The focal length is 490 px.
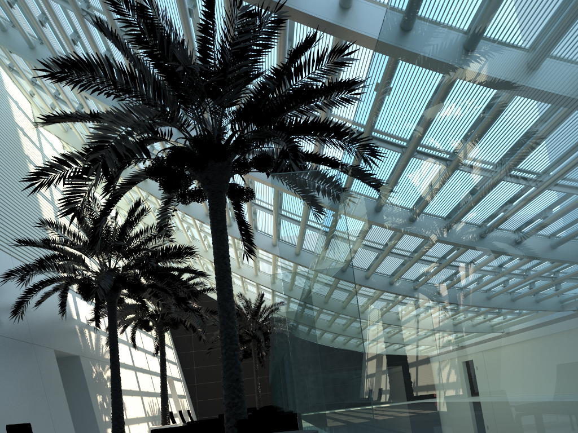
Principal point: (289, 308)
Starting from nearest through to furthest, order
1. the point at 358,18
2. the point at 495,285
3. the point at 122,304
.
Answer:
the point at 495,285
the point at 358,18
the point at 122,304

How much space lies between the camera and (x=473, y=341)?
63.1 inches

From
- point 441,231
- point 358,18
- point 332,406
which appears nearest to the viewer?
point 441,231

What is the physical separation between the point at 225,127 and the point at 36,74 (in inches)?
437

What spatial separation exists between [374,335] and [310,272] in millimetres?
714

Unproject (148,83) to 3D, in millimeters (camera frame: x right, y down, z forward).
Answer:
(-1788, -2857, 6247)

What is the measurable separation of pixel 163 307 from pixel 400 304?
1472 cm

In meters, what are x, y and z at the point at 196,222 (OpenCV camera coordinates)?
(-4.02, -3.71, 21.29)

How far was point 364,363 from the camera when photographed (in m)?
3.34

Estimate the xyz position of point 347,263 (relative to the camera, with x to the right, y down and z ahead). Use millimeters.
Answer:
(412, -318, 3471)

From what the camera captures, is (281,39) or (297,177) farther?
(281,39)

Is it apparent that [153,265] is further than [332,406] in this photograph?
Yes

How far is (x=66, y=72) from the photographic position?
5459 mm

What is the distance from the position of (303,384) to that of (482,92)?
89.2 inches

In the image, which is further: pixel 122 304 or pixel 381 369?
pixel 122 304

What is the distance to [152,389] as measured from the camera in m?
24.8

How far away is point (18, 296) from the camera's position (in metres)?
13.0

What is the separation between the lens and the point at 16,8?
12773 mm

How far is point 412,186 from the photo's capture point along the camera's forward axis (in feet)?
6.69

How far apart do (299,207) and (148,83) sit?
392 centimetres

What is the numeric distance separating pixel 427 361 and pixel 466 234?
0.69 m

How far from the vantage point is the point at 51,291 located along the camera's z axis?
1315 centimetres

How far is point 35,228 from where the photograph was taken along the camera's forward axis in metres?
15.9
